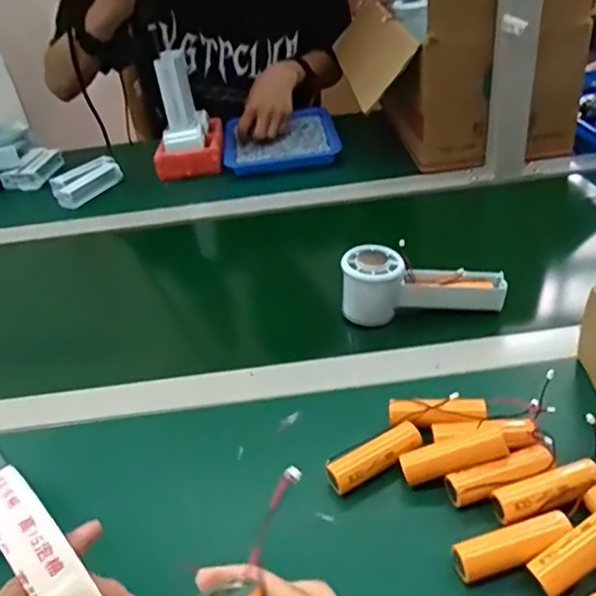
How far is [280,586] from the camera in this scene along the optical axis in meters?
0.198

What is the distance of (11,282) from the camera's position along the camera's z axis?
876 mm

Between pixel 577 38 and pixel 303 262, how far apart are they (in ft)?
1.918

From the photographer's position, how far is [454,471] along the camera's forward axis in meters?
0.391

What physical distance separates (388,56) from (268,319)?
0.559m

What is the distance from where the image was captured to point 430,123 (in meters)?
0.759

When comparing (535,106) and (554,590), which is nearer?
(554,590)

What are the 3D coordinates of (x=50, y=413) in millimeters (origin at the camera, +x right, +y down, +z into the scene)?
(-216, 101, 512)

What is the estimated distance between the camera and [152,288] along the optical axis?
41.86 inches

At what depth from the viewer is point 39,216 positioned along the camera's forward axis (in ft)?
2.827

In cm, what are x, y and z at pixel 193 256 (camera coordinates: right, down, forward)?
(-18.5, -7.4, 104.2)

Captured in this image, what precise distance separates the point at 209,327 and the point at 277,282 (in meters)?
0.166

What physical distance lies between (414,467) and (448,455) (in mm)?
25

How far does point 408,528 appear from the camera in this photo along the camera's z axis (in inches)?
15.17

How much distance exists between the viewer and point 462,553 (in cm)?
34.6

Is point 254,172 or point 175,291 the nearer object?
point 254,172

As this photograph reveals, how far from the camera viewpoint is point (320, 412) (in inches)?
18.56

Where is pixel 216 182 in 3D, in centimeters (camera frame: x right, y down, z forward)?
(-12.2, -17.2, 87.2)

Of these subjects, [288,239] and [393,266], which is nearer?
[393,266]

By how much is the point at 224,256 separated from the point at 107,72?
36.6 cm

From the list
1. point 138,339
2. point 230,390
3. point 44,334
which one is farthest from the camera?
point 138,339

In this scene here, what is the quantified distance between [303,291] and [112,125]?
46.8cm

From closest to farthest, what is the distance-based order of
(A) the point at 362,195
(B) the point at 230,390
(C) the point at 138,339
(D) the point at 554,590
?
(D) the point at 554,590
(B) the point at 230,390
(A) the point at 362,195
(C) the point at 138,339
